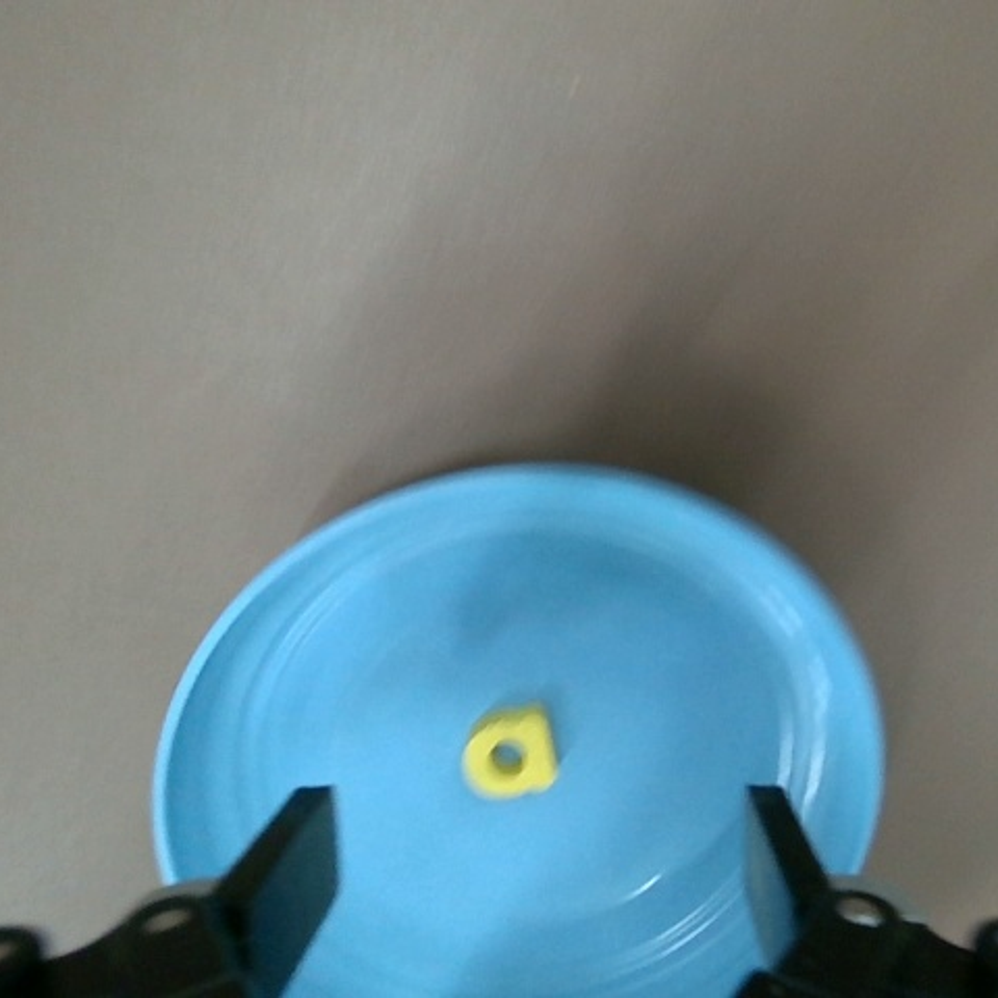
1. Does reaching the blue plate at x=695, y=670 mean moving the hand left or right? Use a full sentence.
To grasp the blue plate, the jaws have to slide right.
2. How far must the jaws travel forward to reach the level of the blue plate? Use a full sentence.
Only counting the approach direction, the blue plate is forward of the fingertip plane by 3 in.
